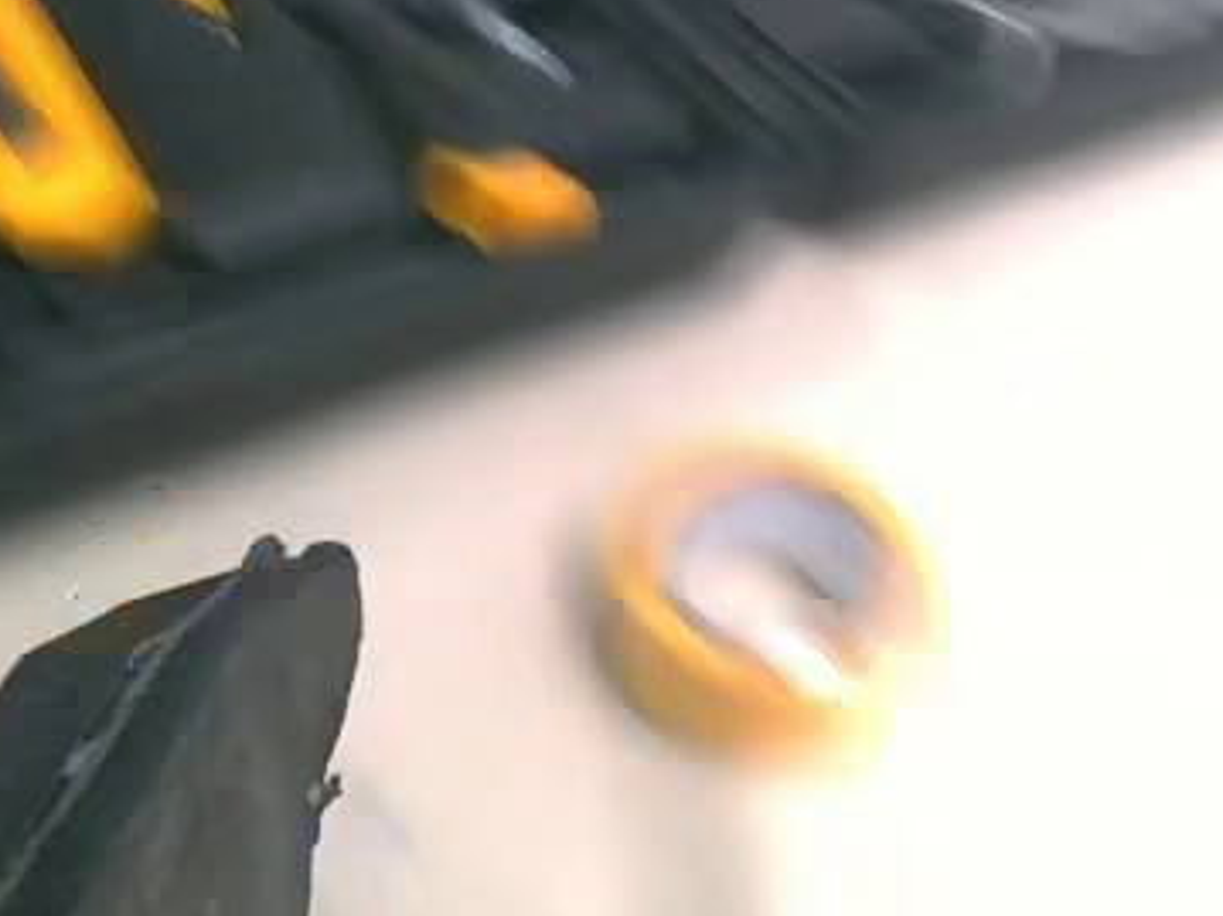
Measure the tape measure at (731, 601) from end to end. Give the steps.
Real size ≈ 4.9 cm
Endpoints: (611, 601), (935, 601)
Apparent size = 935 − 611 = 324 px
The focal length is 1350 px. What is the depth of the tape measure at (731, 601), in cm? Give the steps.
Depth = focal length × real size ÷ apparent size = 1350 × 4.9 ÷ 324 = 20.4 cm
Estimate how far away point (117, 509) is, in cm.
19.3
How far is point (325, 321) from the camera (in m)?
0.196
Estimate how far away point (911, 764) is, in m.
0.191
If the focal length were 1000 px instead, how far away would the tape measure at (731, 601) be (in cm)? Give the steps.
Depth = focal length × real size ÷ apparent size = 1000 × 4.9 ÷ 324 = 15.1 cm
